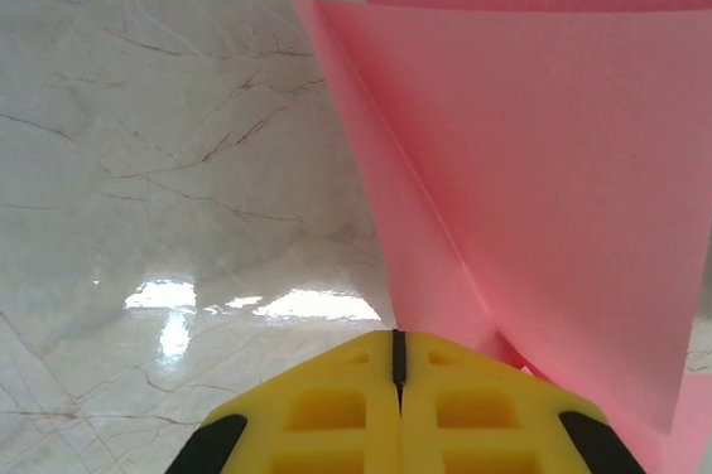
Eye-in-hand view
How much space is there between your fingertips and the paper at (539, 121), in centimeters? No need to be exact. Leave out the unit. 6
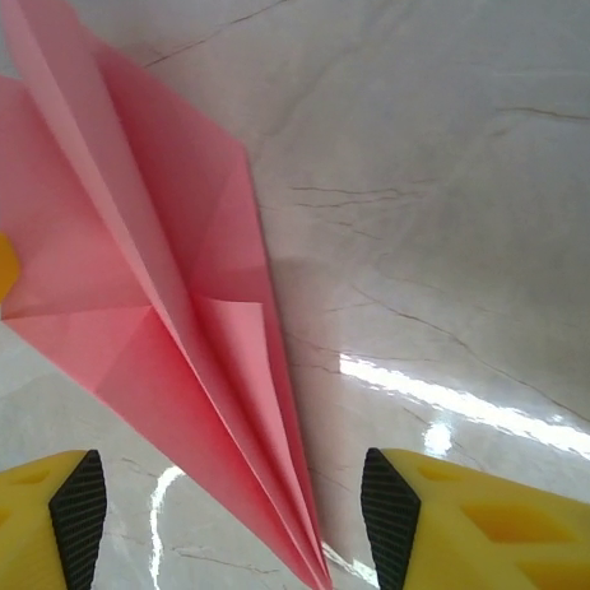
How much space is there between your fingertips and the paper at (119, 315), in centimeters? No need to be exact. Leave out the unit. 9
